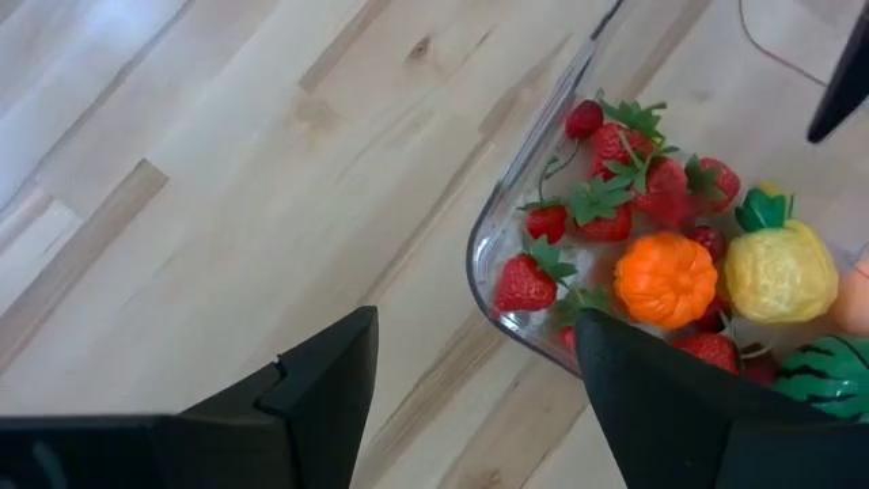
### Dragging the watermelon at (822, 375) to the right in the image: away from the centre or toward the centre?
away from the centre

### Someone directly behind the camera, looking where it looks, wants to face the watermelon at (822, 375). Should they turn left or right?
right

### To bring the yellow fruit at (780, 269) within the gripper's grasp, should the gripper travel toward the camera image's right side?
yes

